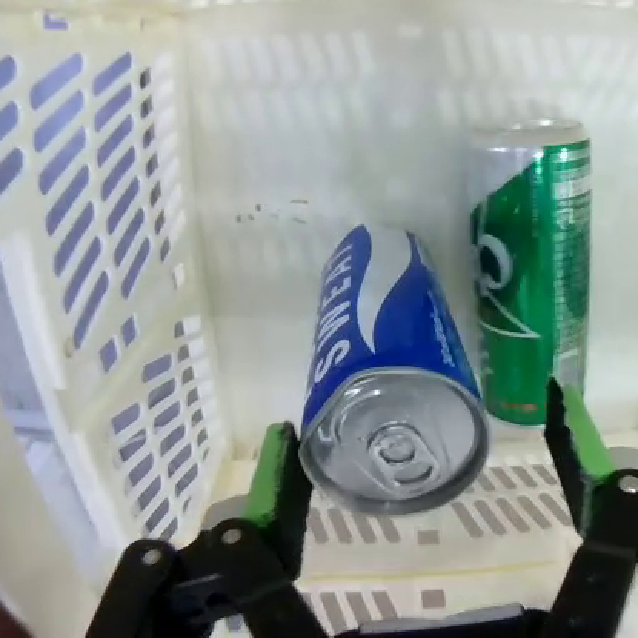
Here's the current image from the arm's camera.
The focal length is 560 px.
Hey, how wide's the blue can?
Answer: 47mm
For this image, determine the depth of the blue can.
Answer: 148mm
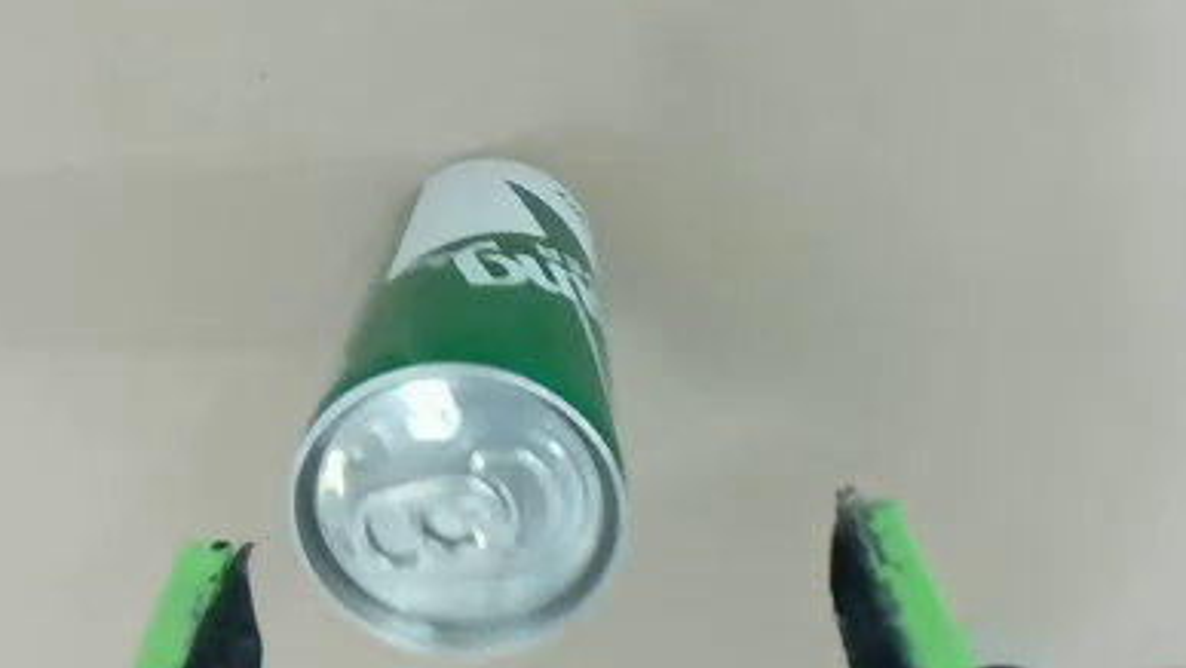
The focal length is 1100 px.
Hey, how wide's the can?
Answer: 44mm
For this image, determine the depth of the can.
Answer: 160mm
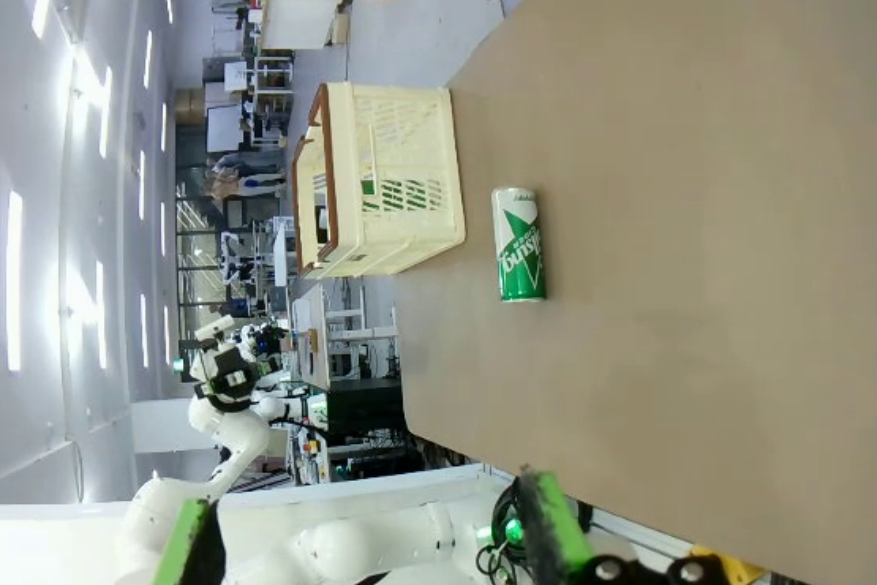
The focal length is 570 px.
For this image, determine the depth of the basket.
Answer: 799mm
